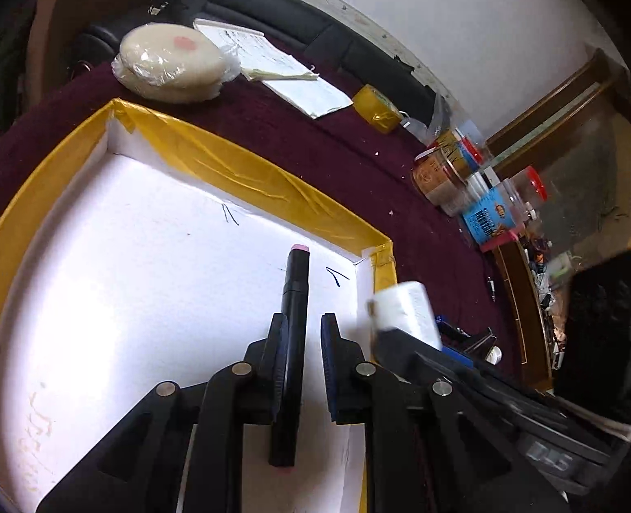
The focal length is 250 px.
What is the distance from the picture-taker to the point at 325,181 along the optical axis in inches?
9.82

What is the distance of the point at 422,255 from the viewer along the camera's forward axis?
316 mm

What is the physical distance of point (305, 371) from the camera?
143 mm

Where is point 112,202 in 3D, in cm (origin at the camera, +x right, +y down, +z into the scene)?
(-11.9, -3.2, 11.0)

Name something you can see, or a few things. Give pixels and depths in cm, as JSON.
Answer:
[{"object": "tape roll", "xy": [378, 107], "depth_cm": 41.2}, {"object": "bottle", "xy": [402, 311], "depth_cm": 11.3}, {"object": "black marker", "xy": [296, 282], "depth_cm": 15.5}, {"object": "yellow-rimmed tray", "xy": [243, 172], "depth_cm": 14.9}]

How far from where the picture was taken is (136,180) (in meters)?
0.12

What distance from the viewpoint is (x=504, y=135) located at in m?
1.17

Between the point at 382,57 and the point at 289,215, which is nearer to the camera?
the point at 289,215

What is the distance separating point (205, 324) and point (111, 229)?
0.250 feet

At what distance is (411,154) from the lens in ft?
1.65

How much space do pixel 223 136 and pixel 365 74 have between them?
1.28 metres

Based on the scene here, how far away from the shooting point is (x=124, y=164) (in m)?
0.12

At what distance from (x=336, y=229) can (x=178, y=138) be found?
12.7 cm

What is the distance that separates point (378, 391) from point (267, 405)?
0.03 meters

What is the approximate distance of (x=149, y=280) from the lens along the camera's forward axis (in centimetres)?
11.1

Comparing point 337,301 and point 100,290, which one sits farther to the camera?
point 337,301

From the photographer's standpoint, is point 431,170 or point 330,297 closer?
point 330,297

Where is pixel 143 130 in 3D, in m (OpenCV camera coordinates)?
(-0.105, -0.078, 0.114)
